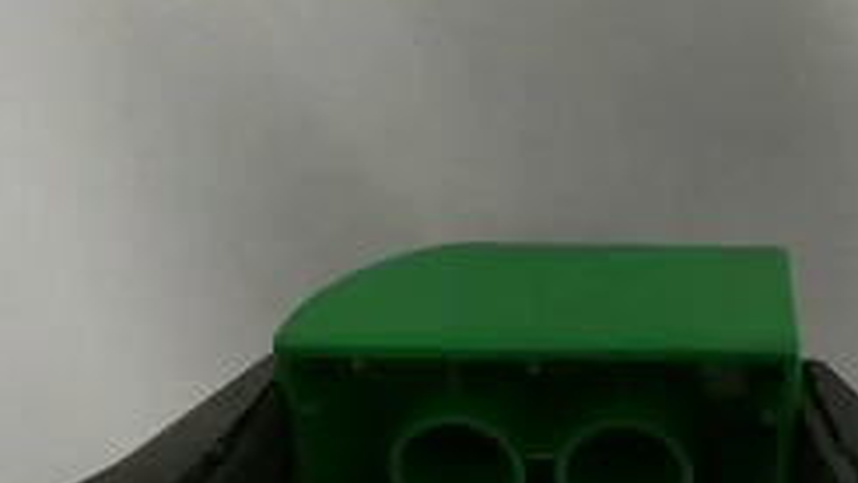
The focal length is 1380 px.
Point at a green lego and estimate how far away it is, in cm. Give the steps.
Pixel: (534, 421)
Opposite edges: (295, 427), (793, 427)
Size in the image = 793 - 295 = 498 px
Physical size ~ 4.8 cm
Distance from the camera = focal length * physical size / size in the image = 1380 * 4.8 / 498 = 13.3 cm
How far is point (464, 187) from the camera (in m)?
0.190
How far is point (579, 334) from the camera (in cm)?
13.2
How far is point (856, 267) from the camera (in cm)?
18.7
